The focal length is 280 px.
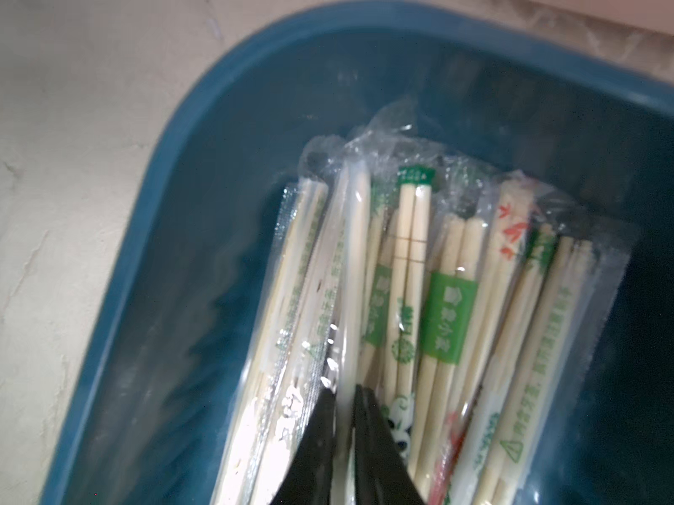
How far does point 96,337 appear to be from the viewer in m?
0.070

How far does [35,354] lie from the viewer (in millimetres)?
150

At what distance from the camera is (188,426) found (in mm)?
116

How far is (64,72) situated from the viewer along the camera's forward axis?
142 millimetres

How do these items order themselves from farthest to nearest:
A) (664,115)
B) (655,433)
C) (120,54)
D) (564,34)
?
(120,54)
(564,34)
(655,433)
(664,115)

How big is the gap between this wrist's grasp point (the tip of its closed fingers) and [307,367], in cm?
2.2

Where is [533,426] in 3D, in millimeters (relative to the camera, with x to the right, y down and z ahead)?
(71, 58, 101)

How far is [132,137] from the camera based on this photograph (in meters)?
0.143

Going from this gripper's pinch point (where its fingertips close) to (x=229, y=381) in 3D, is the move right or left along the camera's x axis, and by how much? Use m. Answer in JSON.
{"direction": "left", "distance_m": 0.049}

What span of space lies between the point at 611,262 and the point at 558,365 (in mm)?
39

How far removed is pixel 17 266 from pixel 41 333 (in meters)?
0.035

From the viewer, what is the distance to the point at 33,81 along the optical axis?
0.471ft

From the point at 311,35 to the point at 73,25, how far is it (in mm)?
157

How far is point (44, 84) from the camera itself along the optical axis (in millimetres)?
144

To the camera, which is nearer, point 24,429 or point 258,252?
point 258,252

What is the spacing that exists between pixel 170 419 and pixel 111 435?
0.079 feet

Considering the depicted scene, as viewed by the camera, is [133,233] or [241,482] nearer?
[133,233]

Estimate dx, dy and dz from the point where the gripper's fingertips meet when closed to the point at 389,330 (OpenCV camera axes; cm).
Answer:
(1.5, -2.5, 0.1)

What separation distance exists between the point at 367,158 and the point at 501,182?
0.047 m

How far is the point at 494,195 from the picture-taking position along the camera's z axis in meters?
0.097

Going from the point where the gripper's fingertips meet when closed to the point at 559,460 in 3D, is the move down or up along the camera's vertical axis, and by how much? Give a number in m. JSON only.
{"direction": "down", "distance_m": 0.027}

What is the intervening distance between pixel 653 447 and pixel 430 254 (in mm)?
89

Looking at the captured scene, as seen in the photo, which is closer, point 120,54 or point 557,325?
point 557,325

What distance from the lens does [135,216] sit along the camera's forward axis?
0.219ft

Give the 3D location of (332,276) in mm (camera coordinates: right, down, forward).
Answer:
(-2, 8, 106)

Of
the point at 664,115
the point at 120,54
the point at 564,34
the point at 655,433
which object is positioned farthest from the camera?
the point at 120,54

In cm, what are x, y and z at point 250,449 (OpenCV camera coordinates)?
(-3.4, 7.2, 11.2)
